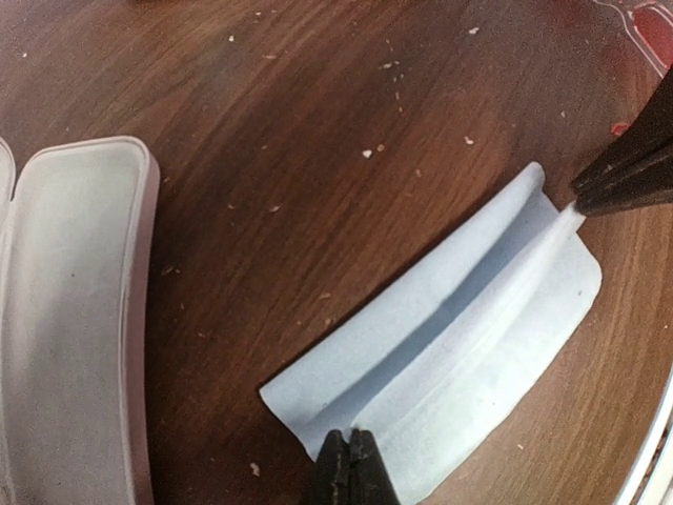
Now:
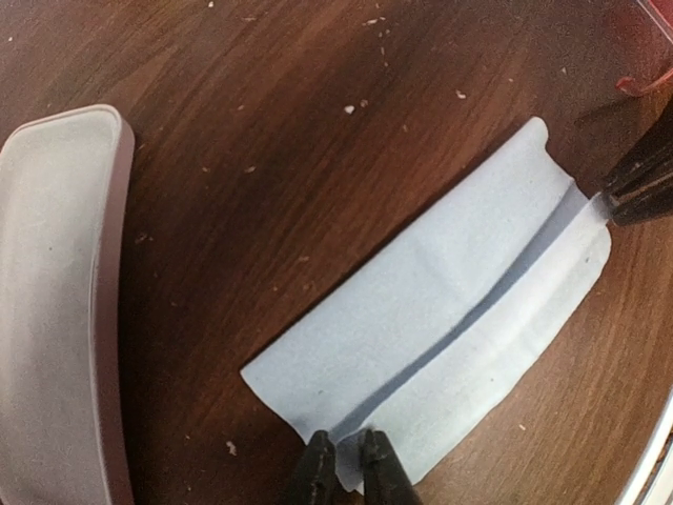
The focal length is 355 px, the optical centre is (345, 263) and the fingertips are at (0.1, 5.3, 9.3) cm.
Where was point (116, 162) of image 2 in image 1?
[144, 195]
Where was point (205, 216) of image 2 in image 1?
[231, 252]
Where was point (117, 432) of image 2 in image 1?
[143, 456]
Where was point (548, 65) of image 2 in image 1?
[548, 109]
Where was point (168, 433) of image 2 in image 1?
[193, 456]
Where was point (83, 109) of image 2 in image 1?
[108, 139]
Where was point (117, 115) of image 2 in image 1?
[144, 148]
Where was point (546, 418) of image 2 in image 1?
[541, 438]
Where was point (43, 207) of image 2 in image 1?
[65, 234]
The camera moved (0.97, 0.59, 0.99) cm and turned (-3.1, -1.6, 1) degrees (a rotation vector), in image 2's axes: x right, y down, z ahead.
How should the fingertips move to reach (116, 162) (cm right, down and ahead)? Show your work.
In image 1: (144, 195)
Lens distortion: too large to triangulate
Estimated depth ≈ 9.8 cm
Right of the camera ≈ -7.7 cm
Down from the camera ≈ -3.4 cm
From the fingertips = (right, down, depth) − fingertips = (-7.7, -3.4, 9.8) − (0.1, 5.3, 9.3) = (-7.8, -8.7, 0.5) cm
Would closing now pinch that exact spot? no
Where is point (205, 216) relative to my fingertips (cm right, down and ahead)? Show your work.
In image 1: (231, 252)
Lens distortion: too large to triangulate
Estimated depth ≈ 11.0 cm
Right of the camera ≈ -4.6 cm
Down from the camera ≈ -1.5 cm
From the fingertips = (right, down, depth) − fingertips = (-4.6, -1.5, 11.0) − (0.1, 5.3, 9.3) = (-4.7, -6.8, 1.7) cm
Would closing now pinch that exact spot? no
